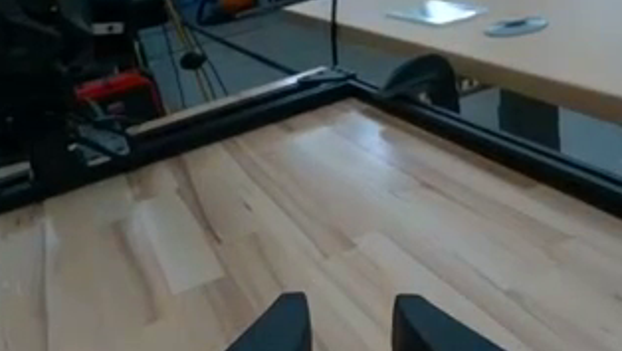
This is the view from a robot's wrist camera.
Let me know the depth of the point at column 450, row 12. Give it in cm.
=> 100.2 centimetres
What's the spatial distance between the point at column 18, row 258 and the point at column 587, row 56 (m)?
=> 0.593 metres
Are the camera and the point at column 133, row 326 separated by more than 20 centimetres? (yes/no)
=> yes
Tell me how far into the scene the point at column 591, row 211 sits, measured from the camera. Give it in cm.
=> 46.1 centimetres
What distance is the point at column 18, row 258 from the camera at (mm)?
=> 594 millimetres
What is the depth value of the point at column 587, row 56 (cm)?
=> 66.9 centimetres
